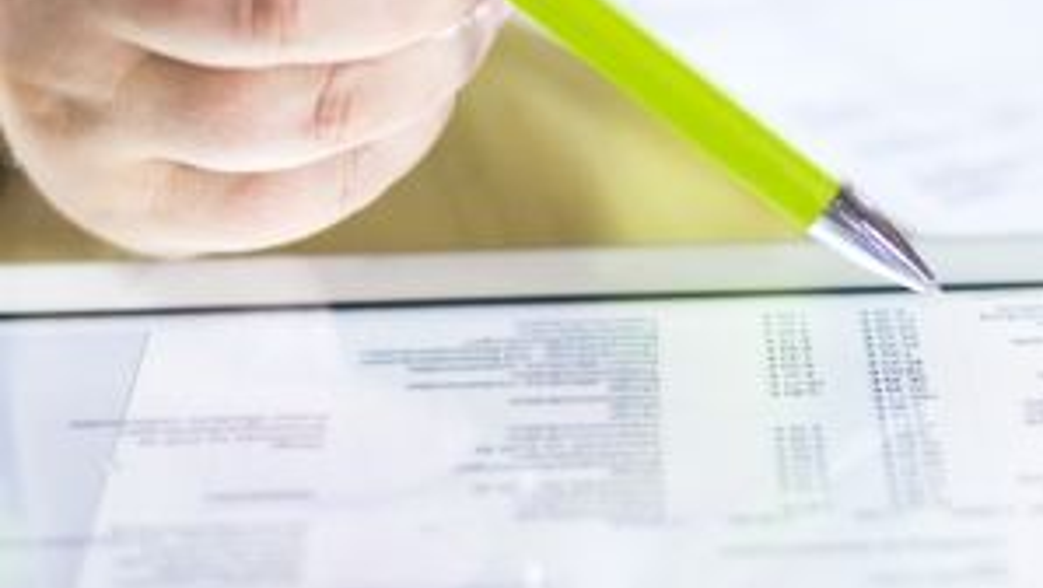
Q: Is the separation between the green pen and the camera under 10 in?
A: no
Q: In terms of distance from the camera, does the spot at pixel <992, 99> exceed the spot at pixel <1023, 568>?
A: yes
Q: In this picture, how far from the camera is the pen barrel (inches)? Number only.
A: 18.4
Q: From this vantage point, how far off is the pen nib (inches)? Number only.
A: 18.5
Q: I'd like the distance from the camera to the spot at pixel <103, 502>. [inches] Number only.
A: 16.4
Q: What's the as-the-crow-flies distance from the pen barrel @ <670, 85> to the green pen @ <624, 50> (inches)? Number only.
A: 0.3
